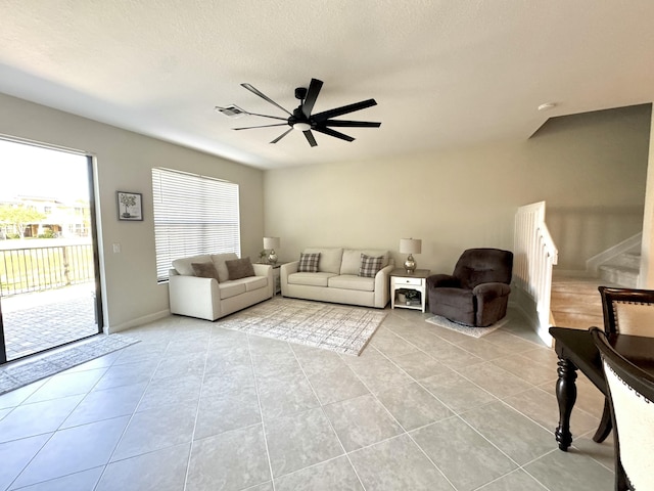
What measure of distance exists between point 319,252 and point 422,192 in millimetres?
2224

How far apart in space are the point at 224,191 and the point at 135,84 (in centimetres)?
289

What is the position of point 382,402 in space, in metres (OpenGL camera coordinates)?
(0.43, -1.20, -2.05)

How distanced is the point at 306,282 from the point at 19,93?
4.02 meters

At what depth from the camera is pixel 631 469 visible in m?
0.86

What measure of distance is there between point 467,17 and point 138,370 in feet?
12.4

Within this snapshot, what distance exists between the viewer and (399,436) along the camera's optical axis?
171 centimetres

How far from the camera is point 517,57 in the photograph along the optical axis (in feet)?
6.61

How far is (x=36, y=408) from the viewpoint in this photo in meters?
2.01

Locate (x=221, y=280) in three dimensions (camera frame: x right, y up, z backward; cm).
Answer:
(-172, -57, -436)

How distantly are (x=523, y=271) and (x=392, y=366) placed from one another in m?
2.72

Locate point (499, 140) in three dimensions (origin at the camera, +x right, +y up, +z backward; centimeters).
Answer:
(266, 162, -413)

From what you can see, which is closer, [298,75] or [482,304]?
[298,75]

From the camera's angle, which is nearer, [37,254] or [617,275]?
[617,275]

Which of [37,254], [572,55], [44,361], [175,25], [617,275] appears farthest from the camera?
[37,254]

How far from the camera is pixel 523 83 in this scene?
7.82ft

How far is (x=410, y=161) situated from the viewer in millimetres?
4867

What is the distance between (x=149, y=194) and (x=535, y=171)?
5820 mm

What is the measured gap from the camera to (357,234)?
5.39 m

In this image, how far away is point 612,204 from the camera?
3.87 m

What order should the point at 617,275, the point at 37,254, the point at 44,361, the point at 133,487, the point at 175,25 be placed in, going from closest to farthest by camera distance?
the point at 133,487 → the point at 175,25 → the point at 44,361 → the point at 617,275 → the point at 37,254

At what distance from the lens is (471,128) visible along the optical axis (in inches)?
140

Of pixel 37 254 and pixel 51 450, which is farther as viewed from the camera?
pixel 37 254
